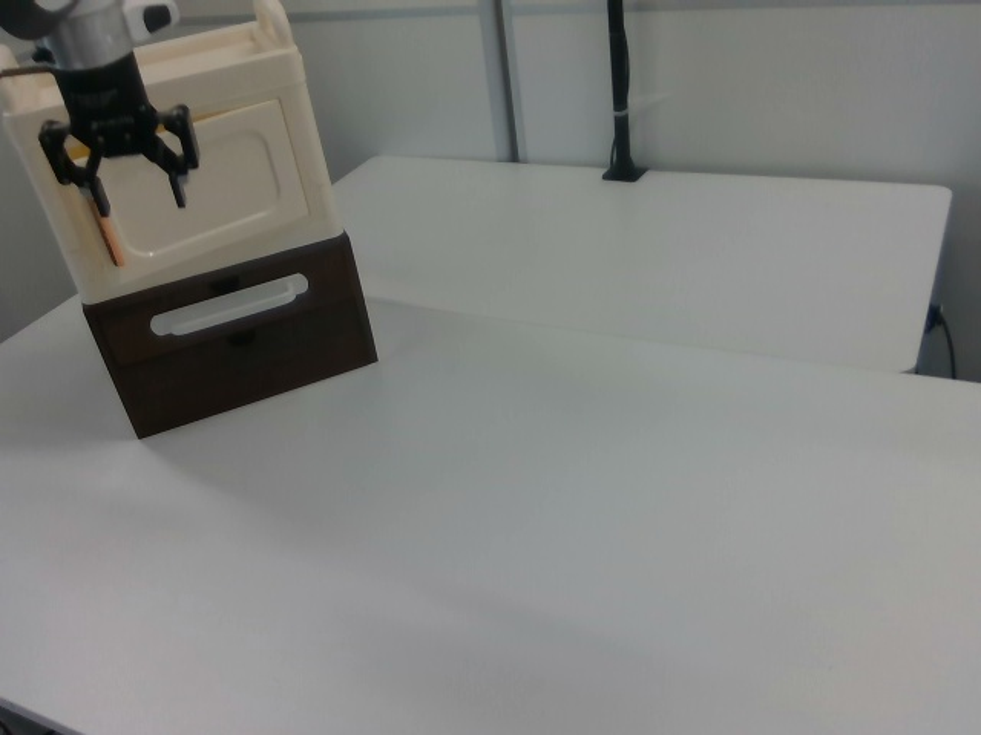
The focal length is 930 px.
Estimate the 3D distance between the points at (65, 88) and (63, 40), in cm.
5.6
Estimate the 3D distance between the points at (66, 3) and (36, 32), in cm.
3.4
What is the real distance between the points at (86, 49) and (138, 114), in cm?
8.9
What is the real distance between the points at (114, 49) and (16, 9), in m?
0.131
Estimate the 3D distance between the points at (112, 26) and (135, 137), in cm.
11.4
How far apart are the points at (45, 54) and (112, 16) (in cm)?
7.0
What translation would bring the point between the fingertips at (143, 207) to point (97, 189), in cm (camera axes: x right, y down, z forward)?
-3.5, -1.3, -3.3
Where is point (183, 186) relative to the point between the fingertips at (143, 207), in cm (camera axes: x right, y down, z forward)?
4.8, -2.0, -1.6
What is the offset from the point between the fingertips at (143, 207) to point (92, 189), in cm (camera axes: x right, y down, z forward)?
-3.8, -1.2, -3.7
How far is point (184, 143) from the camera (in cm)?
93.3
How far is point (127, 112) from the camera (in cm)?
88.3
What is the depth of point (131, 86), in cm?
87.6
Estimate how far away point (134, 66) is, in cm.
87.9
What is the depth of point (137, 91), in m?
0.886
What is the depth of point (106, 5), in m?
0.818
